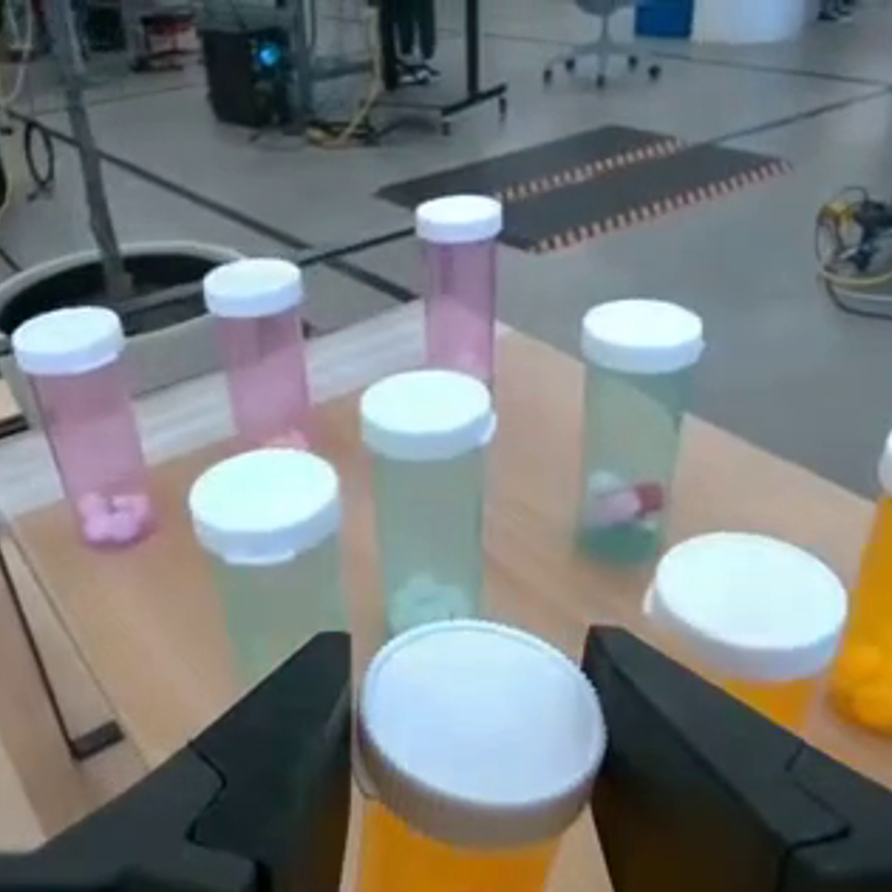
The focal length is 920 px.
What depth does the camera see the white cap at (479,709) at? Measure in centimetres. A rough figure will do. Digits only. 9
